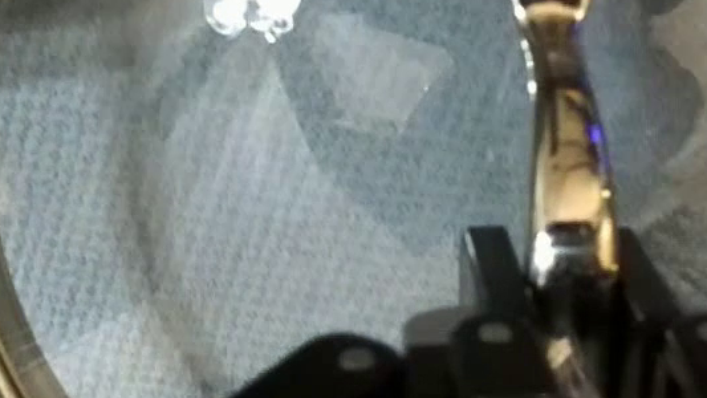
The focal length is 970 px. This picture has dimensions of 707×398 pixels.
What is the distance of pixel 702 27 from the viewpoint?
234 millimetres

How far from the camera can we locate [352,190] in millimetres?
260

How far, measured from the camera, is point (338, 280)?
27.0 cm

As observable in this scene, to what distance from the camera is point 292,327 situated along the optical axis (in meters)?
0.28

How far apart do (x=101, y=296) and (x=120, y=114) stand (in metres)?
0.06

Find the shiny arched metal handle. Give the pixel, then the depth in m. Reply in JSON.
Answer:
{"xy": [569, 163], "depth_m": 0.152}

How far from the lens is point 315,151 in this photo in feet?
0.84

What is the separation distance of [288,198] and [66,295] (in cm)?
7.2

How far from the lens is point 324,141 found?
0.838 ft

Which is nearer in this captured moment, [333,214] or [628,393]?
[628,393]

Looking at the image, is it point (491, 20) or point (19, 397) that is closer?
point (19, 397)

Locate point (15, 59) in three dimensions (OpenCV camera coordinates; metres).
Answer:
(-0.087, -0.036, 0.255)

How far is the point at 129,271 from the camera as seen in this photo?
0.904ft

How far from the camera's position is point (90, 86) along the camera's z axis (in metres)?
0.26

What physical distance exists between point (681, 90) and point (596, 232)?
0.347ft

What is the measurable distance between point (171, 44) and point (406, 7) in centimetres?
6.1

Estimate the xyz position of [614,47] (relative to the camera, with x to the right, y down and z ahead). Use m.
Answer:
(0.064, -0.037, 0.238)
